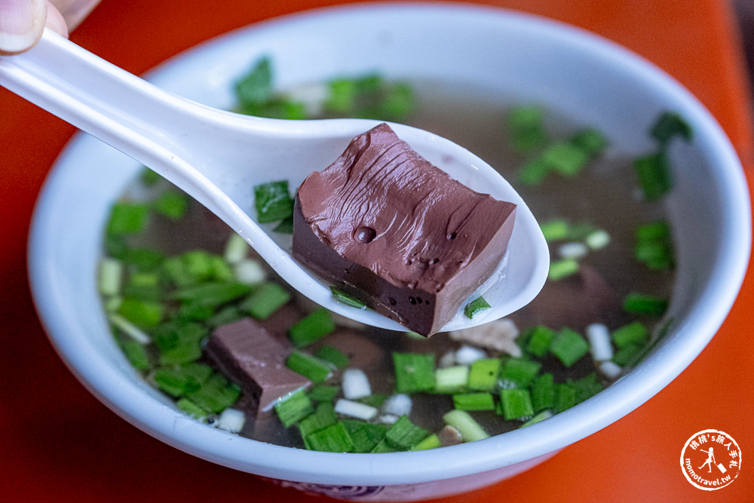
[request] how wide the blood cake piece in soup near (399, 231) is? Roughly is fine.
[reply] 4 cm
